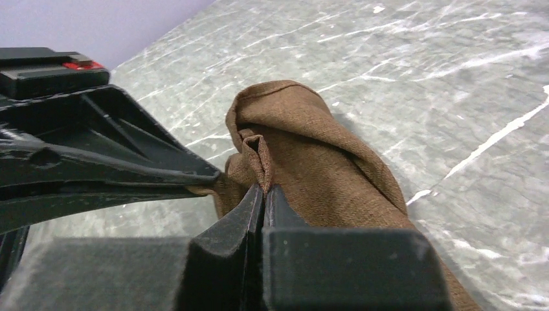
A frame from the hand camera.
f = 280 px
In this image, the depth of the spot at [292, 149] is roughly eighteen centimetres.
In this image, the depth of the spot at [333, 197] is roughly sixteen centimetres.
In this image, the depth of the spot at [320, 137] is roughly seventeen centimetres.
